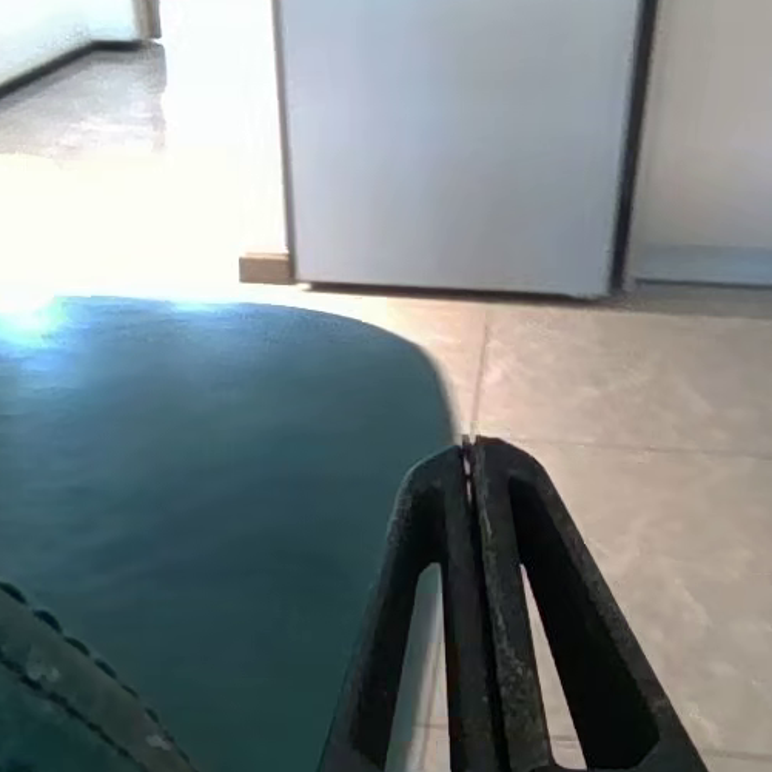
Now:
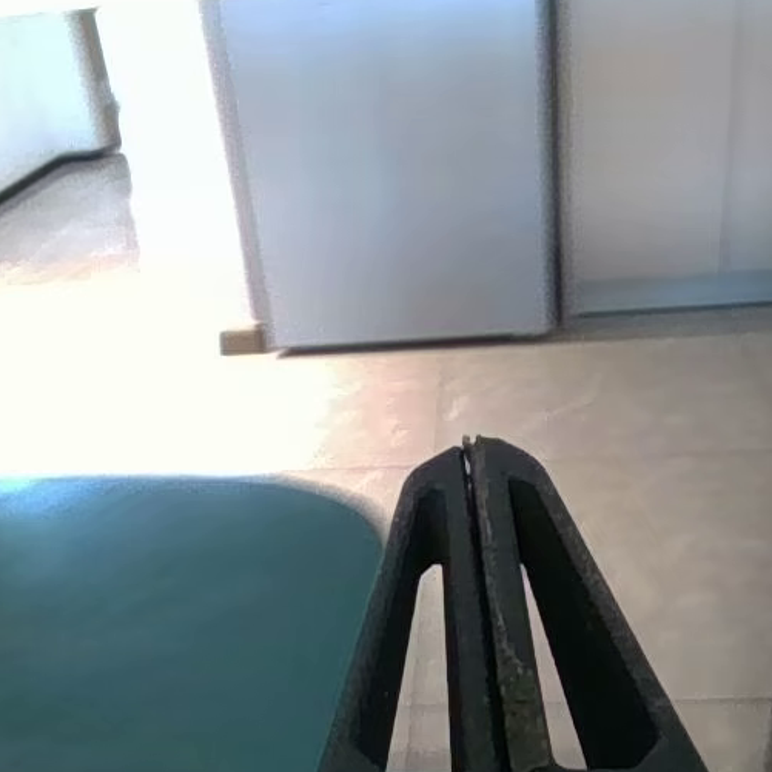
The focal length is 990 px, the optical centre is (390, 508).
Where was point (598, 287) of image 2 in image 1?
[665, 252]
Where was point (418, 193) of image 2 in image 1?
[482, 125]
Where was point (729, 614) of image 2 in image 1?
out of view
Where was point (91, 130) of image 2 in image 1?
[130, 17]
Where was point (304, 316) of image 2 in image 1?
[333, 249]
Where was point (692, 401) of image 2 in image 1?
[759, 394]
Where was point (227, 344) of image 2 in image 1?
[247, 269]
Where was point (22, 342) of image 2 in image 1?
[28, 243]
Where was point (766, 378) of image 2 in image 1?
out of view
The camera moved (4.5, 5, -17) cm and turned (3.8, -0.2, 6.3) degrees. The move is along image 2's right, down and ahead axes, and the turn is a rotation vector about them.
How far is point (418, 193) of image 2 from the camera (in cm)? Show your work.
In image 1: (482, 125)
Lens distortion: small
With the camera's turn undone = (482, 125) rotated by (-3.8, 0.2, -6.3) degrees = (445, 191)
Shift in x = 445 − 418 = 27 px
Pixels from centre = 445 − 390 = 55 px
Depth = (focal length × move right − pixels from centre × move ahead) / shift = (990 × 4.5 − 55 × (-17)) / 27 = (4455 − (-935)) / 27 = 5390 / 27 = 199.6 cm
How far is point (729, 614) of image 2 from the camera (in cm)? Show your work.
In image 1: out of view, so can't triangulate
Depth by eye ≈ 130.0 cm
